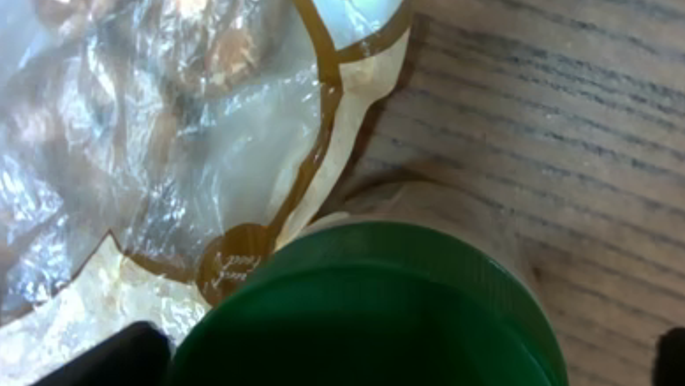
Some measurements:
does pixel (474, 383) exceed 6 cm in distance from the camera yes
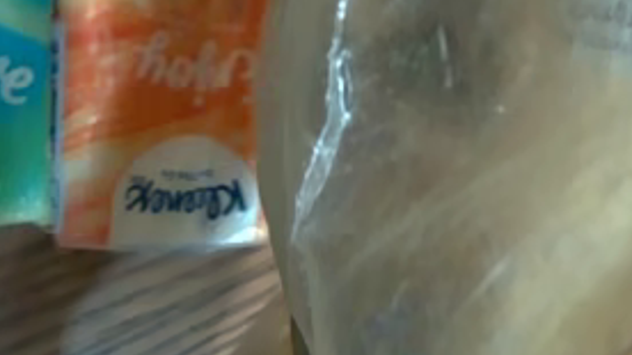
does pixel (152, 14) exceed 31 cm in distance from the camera no
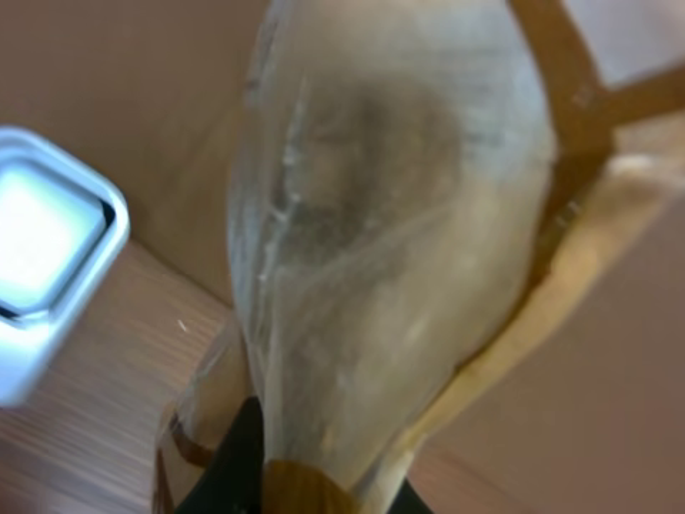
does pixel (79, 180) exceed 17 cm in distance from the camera yes
